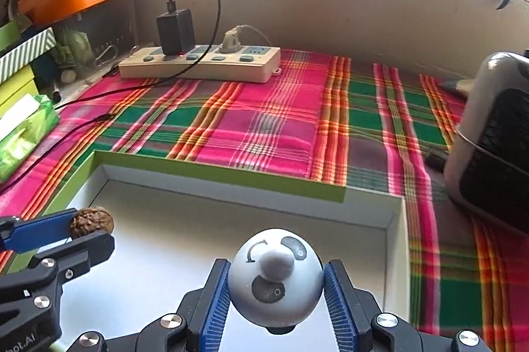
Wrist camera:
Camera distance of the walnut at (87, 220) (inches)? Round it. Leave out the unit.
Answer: 5
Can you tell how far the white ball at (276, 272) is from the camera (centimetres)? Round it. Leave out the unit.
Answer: 10
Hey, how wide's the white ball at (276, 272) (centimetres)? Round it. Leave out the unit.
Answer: 4
